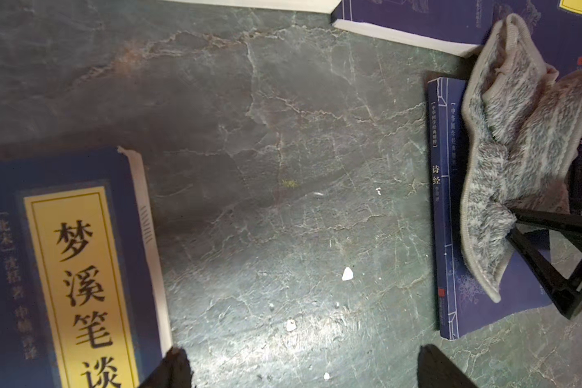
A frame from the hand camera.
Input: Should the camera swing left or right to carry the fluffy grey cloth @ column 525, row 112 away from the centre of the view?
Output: Left
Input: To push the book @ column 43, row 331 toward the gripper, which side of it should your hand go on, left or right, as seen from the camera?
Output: Left
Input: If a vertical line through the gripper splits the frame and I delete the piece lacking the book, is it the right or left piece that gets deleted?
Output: Right
